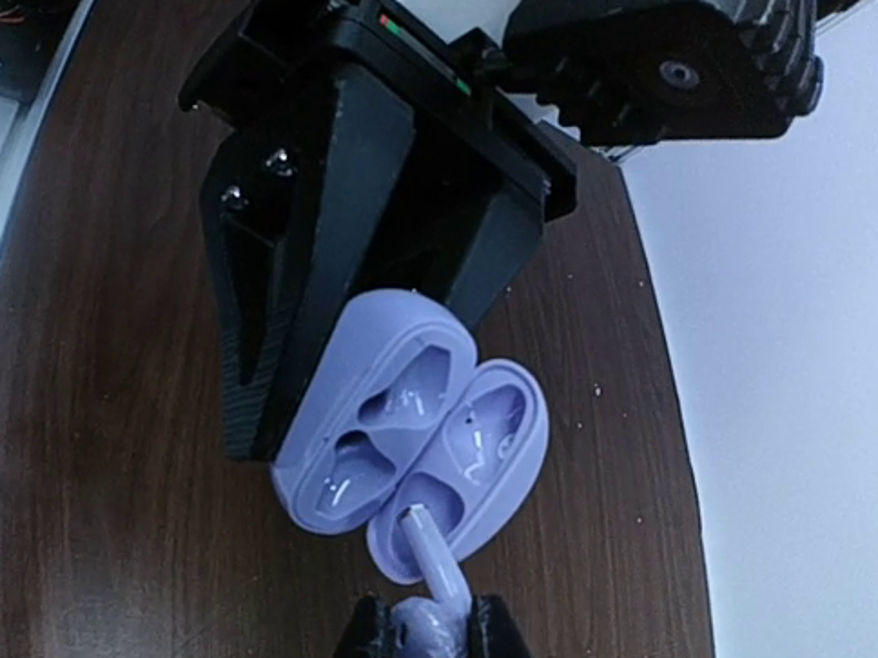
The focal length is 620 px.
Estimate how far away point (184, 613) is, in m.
0.28
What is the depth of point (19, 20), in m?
0.34
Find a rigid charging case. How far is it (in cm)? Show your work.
Position in the image: (403, 423)
Edges: (312, 382), (521, 504)
Size in the image = sqrt((521 - 312)^2 + (504 - 382)^2) = 242 px
True size: about 4.4 cm
Distance = focal length * true size / size in the image = 620 * 4.4 / 242 = 11.3 cm
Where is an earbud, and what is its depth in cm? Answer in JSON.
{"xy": [432, 626], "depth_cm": 8.3}
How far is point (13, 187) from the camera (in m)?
0.31
